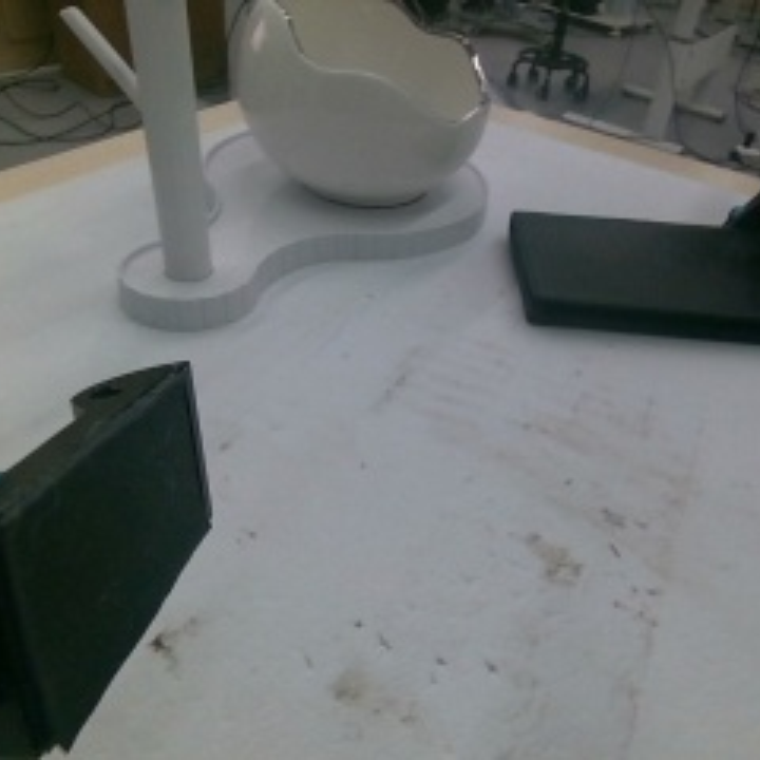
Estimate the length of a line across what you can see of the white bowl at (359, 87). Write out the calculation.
Physical span ≈ 13.5 cm
Edge pixels: (239, 102), (486, 102)
Span in pixels = 486 − 239 = 247 px
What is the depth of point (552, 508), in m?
0.24
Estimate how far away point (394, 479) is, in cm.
23.8
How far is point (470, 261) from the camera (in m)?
0.38
